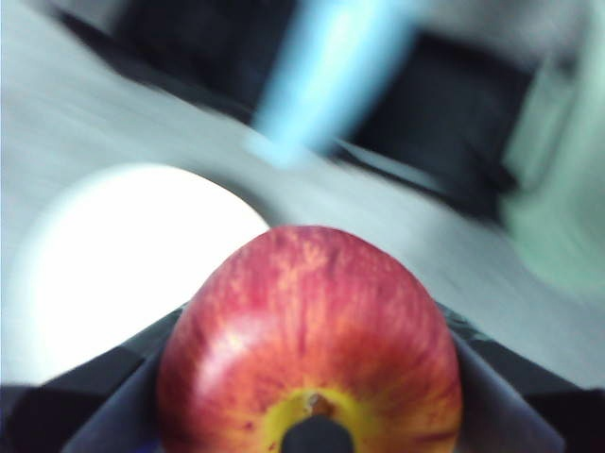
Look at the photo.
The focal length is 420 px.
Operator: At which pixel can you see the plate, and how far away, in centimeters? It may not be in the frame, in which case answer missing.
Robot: x=122, y=256, 32.9 centimetres
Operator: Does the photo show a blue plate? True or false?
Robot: false
